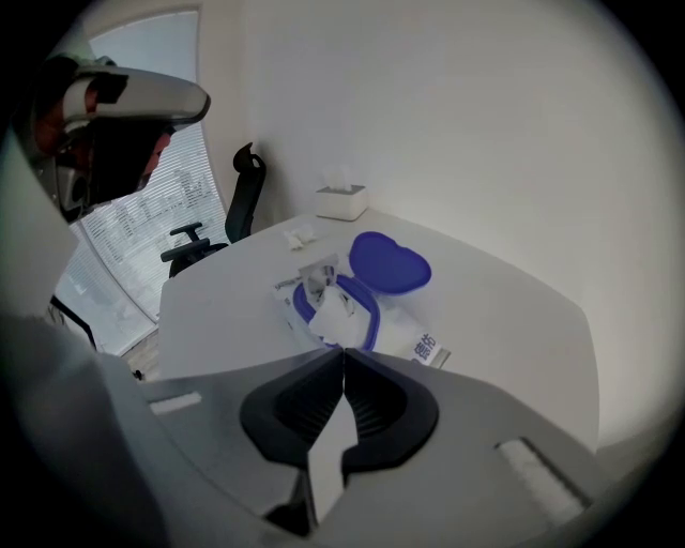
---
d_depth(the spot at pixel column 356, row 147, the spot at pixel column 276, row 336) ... 23.0 cm
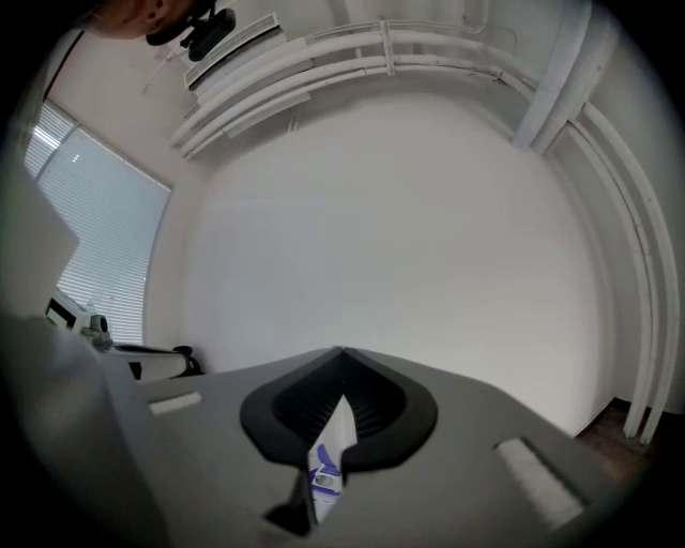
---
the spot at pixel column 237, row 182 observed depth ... 101.8 cm
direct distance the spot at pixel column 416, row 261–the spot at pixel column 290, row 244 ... 57.8 cm
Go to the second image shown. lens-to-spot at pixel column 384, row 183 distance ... 72.1 cm
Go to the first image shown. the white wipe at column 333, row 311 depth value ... 15.1 cm
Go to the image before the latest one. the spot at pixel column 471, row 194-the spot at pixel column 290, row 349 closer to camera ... the spot at pixel column 290, row 349
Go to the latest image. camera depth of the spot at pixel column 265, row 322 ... 69.5 cm
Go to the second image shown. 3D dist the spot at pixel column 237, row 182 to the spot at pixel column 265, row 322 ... 107.8 cm
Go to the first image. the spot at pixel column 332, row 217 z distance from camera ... 43.5 cm
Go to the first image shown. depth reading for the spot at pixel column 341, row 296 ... 16.6 cm
